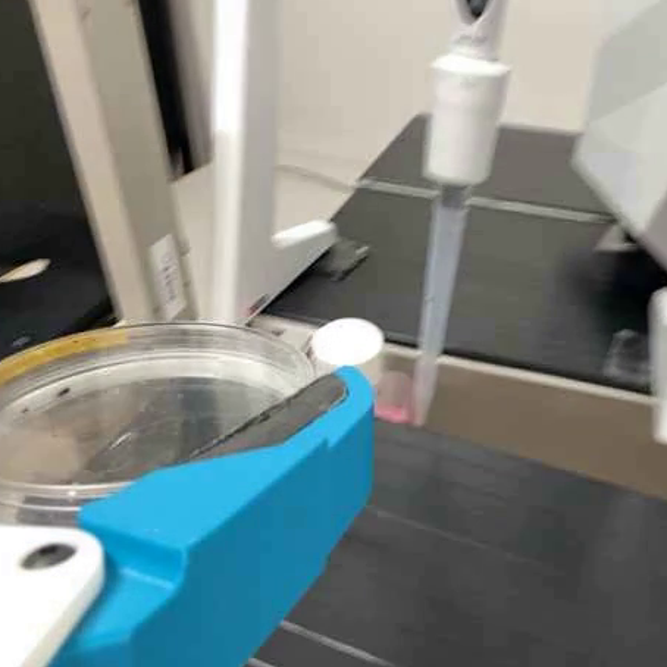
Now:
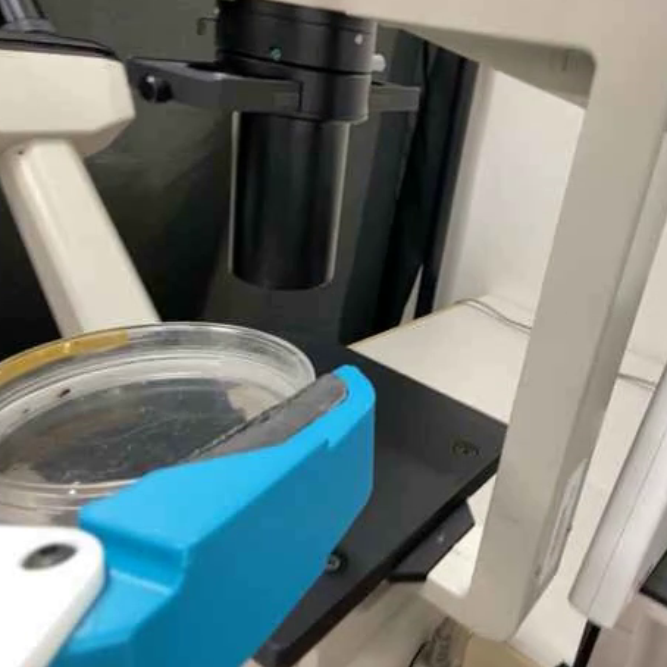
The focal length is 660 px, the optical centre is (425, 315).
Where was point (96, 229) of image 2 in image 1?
out of view
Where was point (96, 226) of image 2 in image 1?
out of view
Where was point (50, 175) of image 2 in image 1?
out of view
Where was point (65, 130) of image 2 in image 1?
out of view
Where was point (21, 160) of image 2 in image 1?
out of view
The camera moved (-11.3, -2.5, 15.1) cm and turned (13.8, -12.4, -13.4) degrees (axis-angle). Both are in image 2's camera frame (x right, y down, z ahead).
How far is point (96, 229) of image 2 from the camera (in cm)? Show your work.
Match in image 1: out of view, so can't triangulate
Estimated depth ≈ 38.0 cm
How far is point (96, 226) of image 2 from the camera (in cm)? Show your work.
Match in image 1: out of view, so can't triangulate
Estimated depth ≈ 38.0 cm
